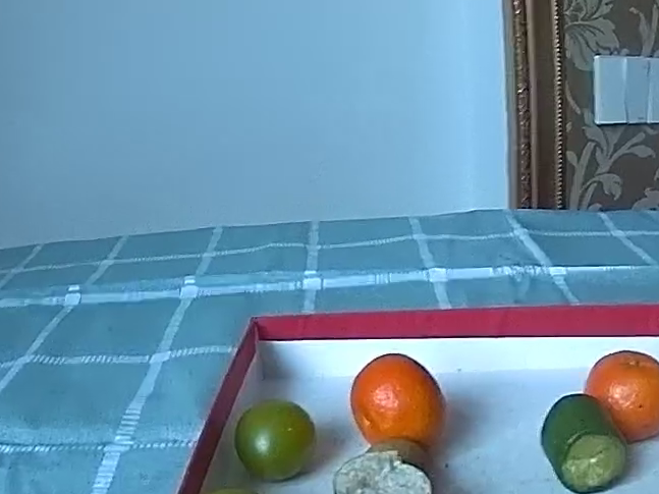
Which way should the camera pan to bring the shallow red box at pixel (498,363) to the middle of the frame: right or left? Right.
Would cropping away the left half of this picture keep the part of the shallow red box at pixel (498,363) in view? Yes.
